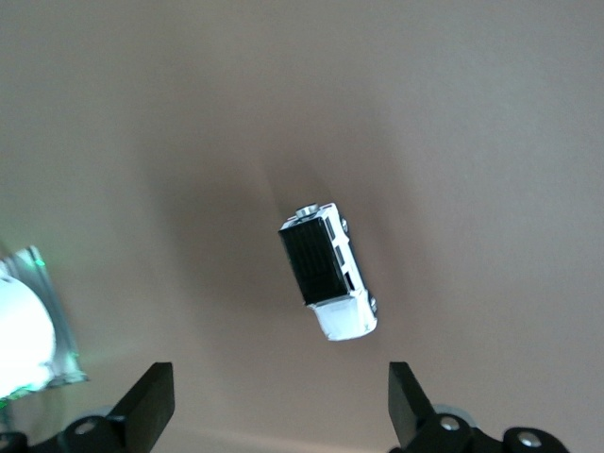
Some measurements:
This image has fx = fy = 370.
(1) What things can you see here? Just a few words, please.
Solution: Toy vehicle, black gripper fingers, bright glowing object
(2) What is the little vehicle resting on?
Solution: It is resting on a plain, pale brownish-grey surface.
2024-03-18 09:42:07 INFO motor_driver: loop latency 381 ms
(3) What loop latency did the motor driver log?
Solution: The motor driver logged a loop latency of 381 ms.
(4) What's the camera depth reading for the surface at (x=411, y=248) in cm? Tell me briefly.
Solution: Roughly 32.8 cm from the viewpoint.
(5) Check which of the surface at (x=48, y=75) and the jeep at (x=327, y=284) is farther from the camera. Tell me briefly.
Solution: The surface at (x=48, y=75).
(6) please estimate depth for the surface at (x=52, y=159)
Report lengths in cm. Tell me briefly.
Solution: 44.0 cm from the camera.
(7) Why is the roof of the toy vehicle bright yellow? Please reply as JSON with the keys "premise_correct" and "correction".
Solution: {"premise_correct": false, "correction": "The roof of the toy vehicle is black, not yellow."}
